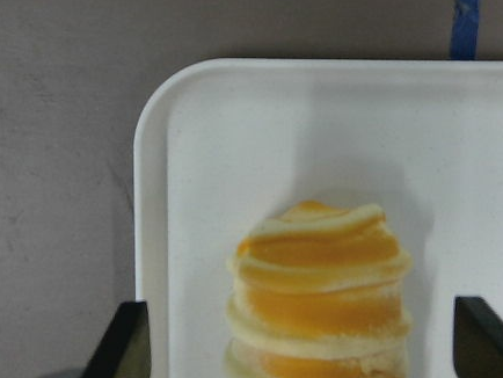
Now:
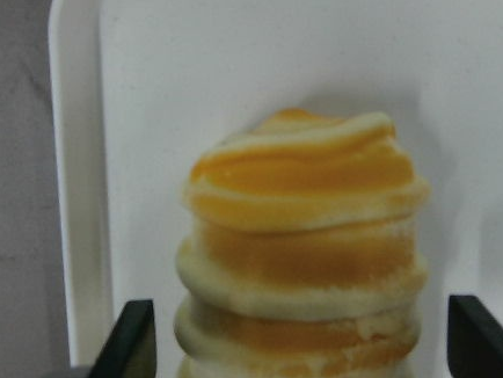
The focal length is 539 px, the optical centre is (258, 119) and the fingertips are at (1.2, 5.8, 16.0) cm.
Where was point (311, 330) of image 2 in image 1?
[327, 366]
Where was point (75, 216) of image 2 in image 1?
[146, 280]
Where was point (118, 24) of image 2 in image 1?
[181, 136]
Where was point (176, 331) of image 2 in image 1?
[224, 366]
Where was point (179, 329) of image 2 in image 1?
[226, 365]
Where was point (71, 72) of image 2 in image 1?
[147, 172]
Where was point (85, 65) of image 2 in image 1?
[156, 166]
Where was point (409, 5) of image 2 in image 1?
[394, 124]
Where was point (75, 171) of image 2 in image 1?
[147, 245]
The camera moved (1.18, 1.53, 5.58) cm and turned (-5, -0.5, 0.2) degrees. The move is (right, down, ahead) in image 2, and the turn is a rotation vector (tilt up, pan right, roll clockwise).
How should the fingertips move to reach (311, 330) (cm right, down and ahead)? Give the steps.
Match in image 1: (327, 366)
Lens distortion: small
Without the rotation = (327, 366) rotated by (5, 0.5, -0.2) degrees = (330, 311)
Disparity in x = 330 - 311 = 19 px
Pixels from centre = 330 - 258 = 72 px
Depth = (focal length * move right - pixels from centre * move ahead) / disparity = (539 * 1.18 - 72 * 5.58) / 19 = (636.02 - 401.76) / 19 = 234.26 / 19 = 12.3 cm
Right of the camera = (x - centre x) * depth / focal length = (311 - 258) * 12.3 / 539 = 1.2 cm
Down from the camera = (y - centre y) * depth / focal length = (330 - 119) * 12.3 / 539 = 4.8 cm
From the fingertips = (right, down, depth) - fingertips = (1.2, 4.8, 12.3) - (1.2, 5.8, 16.0) = (0.0, -1.0, -3.7) cm
Between the fingers? maybe
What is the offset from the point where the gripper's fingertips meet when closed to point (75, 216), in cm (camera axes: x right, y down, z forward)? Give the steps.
Match in image 1: (146, 280)
Lens distortion: small
Without the rotation = (146, 280) rotated by (5, 0.5, -0.2) degrees = (154, 230)
Disparity in x = 154 - 75 = 79 px
Pixels from centre = 154 - 258 = -104 px
Depth = (focal length * move right - pixels from centre * move ahead) / disparity = (539 * 1.18 - (-104) * 5.58) / 79 = (636.02 - (-580.32)) / 79 = 1216.34 / 79 = 15.4 cm
Right of the camera = (x - centre x) * depth / focal length = (75 - 258) * 15.4 / 539 = -5.2 cm
Down from the camera = (y - centre y) * depth / focal length = (216 - 119) * 15.4 / 539 = 2.8 cm
From the fingertips = (right, down, depth) - fingertips = (-5.2, 2.8, 15.4) - (1.2, 5.8, 16.0) = (-6.4, -3.0, -0.6) cm
Between the fingers? no
